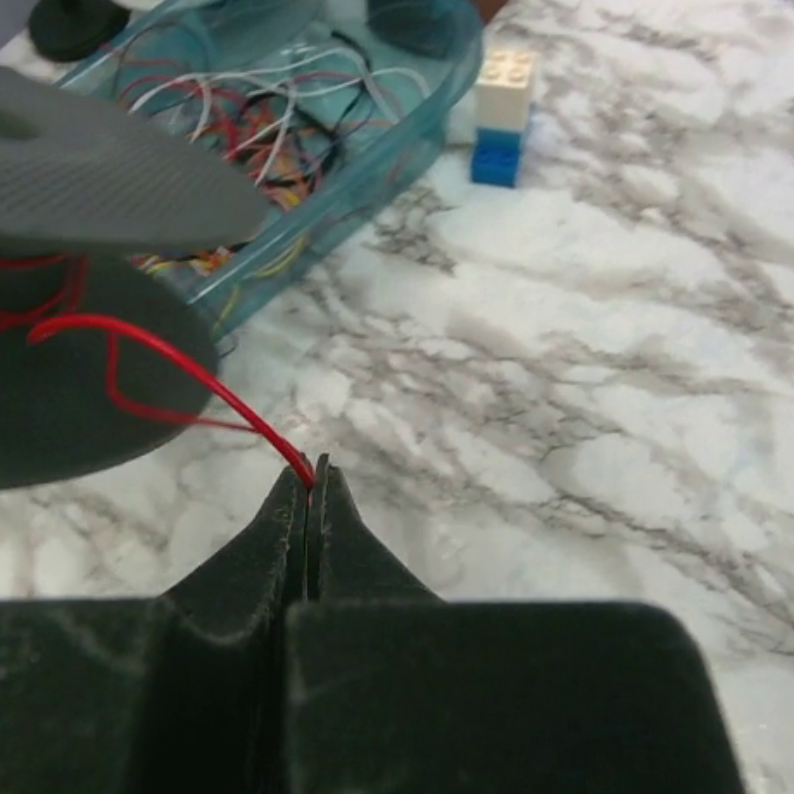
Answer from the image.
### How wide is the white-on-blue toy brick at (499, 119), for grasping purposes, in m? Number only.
0.035

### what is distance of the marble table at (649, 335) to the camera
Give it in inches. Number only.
16.5

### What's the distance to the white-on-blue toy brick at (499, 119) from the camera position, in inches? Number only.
17.6

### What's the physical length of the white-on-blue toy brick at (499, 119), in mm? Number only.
88

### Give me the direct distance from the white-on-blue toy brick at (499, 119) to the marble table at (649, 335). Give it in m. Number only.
0.172

